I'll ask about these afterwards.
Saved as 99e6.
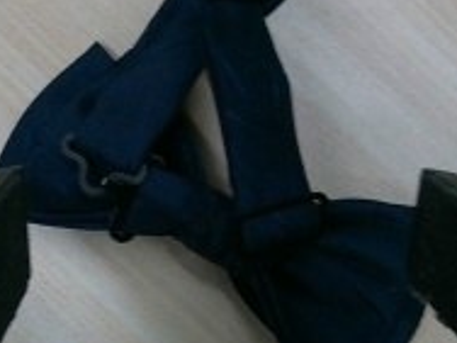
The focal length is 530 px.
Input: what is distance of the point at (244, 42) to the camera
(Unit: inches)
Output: 4.4 in.
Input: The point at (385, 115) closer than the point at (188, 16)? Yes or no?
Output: No.
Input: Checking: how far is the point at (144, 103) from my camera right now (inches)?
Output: 4.9 in.
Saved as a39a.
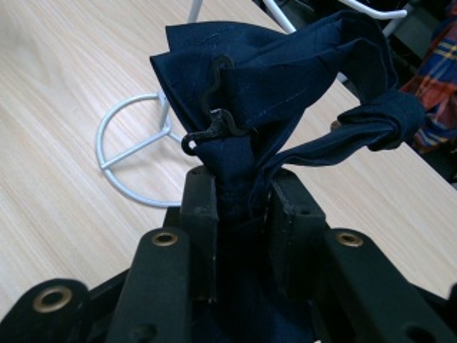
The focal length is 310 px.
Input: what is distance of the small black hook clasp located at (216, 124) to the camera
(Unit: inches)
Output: 3.7 in.
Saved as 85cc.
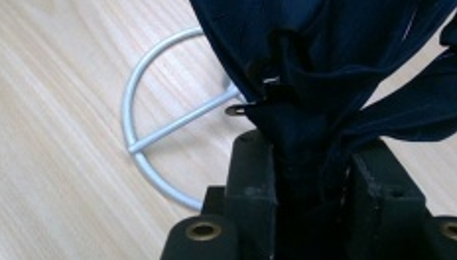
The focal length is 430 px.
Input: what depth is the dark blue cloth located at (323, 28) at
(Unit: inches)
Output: 3.7 in.
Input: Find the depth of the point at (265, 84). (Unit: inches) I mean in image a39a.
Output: 3.7 in.
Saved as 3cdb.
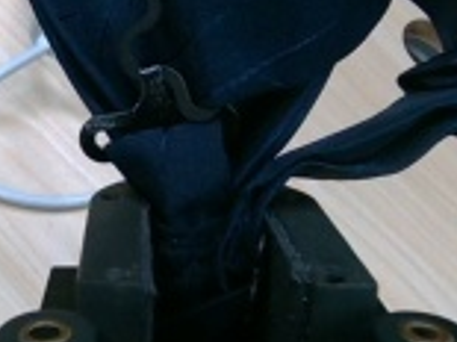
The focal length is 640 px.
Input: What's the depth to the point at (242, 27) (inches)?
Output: 3.8 in.
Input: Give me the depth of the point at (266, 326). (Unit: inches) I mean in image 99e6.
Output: 5.5 in.
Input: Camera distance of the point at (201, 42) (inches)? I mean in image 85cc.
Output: 12.0 in.
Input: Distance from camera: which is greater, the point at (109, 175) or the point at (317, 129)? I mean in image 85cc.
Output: The point at (109, 175).
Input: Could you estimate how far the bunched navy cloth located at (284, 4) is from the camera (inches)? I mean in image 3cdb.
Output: 3.8 in.
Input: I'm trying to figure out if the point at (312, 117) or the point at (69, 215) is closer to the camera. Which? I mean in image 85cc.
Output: The point at (312, 117).
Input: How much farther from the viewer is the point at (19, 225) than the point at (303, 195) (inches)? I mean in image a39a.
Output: 6.2 in.
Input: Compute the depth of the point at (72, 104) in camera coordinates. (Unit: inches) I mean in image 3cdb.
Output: 12.1 in.
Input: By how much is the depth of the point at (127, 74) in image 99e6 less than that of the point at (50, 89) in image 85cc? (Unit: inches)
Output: 5.7 in.
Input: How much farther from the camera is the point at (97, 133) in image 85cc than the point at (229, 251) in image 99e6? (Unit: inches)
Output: 5.4 in.
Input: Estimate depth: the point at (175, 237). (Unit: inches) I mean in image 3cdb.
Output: 3.7 in.
